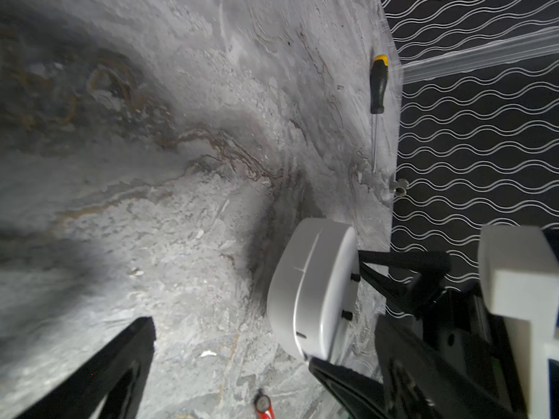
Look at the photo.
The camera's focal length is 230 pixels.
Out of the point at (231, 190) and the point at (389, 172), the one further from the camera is the point at (389, 172).
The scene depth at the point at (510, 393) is 13.9 cm.
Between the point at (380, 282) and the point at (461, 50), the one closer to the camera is the point at (380, 282).
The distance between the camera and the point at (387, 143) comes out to 54.0 cm.
